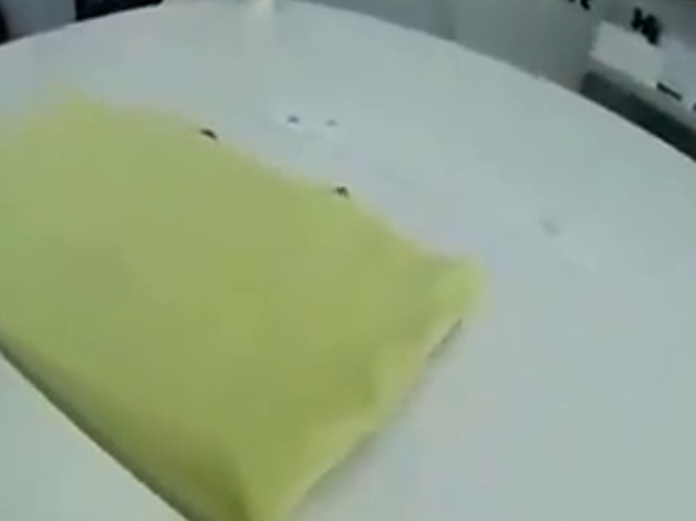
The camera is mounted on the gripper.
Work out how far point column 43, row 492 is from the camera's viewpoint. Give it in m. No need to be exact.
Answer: Roughly 0.15 m
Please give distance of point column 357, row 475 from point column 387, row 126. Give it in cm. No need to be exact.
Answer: Roughly 35 cm
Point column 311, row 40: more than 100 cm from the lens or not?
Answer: No
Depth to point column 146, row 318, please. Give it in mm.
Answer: Roughly 222 mm
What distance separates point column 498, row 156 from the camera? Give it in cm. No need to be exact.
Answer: Roughly 48 cm
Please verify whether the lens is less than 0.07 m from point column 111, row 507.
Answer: No
